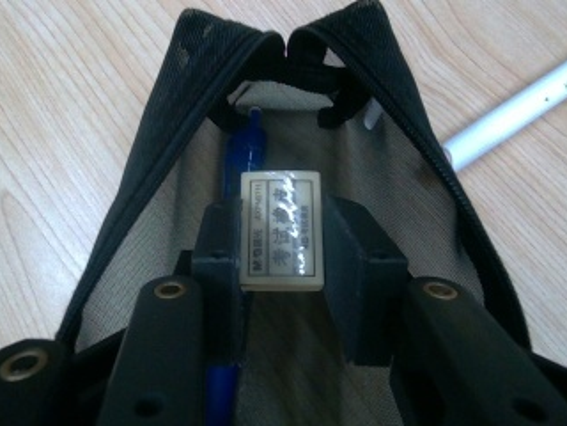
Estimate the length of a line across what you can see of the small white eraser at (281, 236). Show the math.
Real size ≈ 3.3 cm
Edges: (281, 171), (281, 290)
Apparent size = 290 - 171 = 119 px
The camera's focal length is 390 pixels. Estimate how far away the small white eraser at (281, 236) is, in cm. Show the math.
Distance = focal length · real size / apparent size = 390 · 3.3 / 119 = 10.8 cm
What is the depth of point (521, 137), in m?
0.160
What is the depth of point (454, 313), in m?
0.064
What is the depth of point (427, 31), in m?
0.175
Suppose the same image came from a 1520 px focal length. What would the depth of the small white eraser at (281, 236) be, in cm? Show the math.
Distance = focal length · real size / apparent size = 1520 · 3.3 / 119 = 42.2 cm
